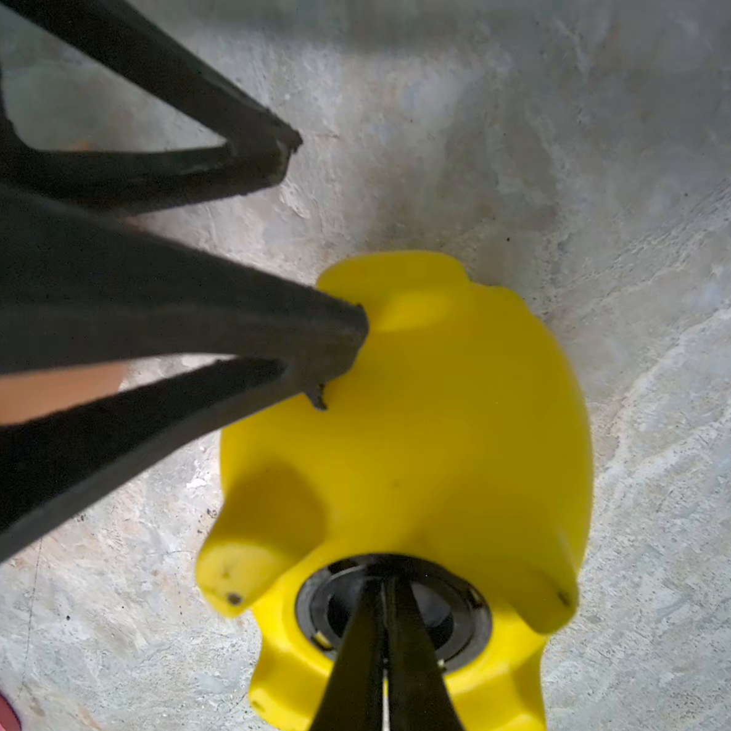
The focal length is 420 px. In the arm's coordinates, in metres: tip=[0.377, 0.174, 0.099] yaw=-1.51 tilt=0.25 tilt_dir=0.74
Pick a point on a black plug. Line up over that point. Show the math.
Black plug: at (462, 610)
Where the gripper would land: (412, 424)
Offset right in the picture ≈ 0.018 m
Offset up in the picture ≈ 0.002 m
Picture right, in the arm's axes = (cos(yaw), sin(yaw)) = (cos(-1.51), sin(-1.51)) = (0.061, -0.998)
Picture up, in the arm's axes = (-sin(yaw), cos(yaw)) = (0.998, 0.061)
Move = offset right × picture right + offset up × picture up = 0.018 × (0.061, -0.998) + 0.002 × (0.998, 0.061) = (0.003, -0.018) m
New position = tip + move = (0.377, 0.174) + (0.003, -0.018) = (0.380, 0.156) m
Length of the move = √(0.003² + (-0.018)²) = 0.018 m
Lined up before the move (within 0.02 m)? 0.018 < 0.02, so yes
